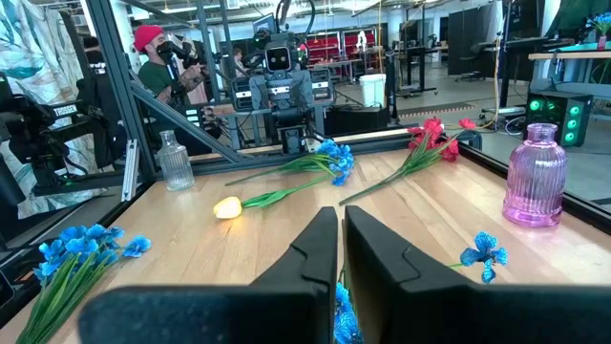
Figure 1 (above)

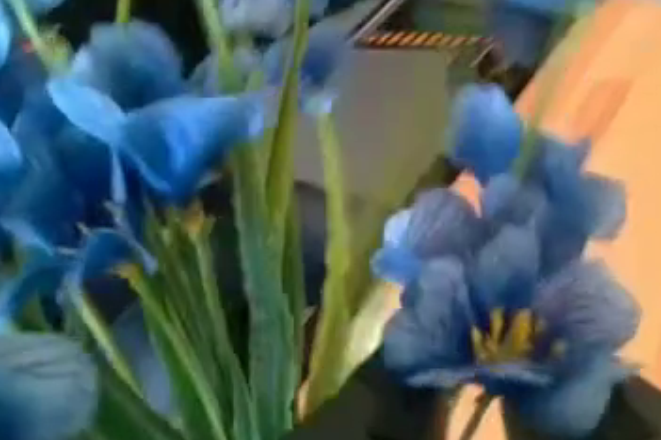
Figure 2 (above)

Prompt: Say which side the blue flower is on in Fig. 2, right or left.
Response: right

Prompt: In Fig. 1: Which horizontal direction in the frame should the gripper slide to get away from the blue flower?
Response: right

